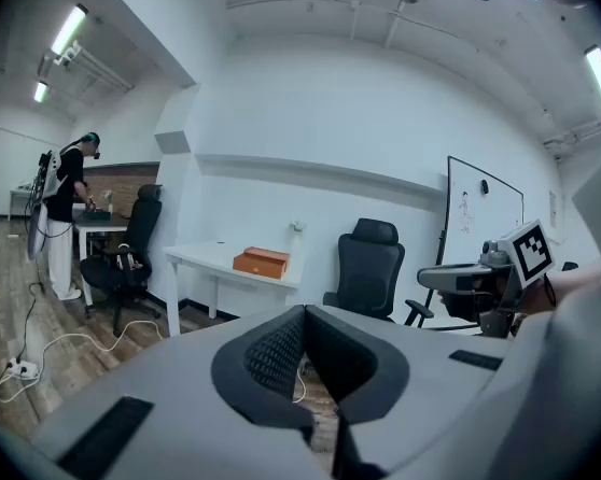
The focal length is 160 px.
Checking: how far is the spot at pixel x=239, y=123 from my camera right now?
1.18m.
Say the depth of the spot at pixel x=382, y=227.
1.21m.
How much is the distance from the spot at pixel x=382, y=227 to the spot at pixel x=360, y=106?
1.06m.
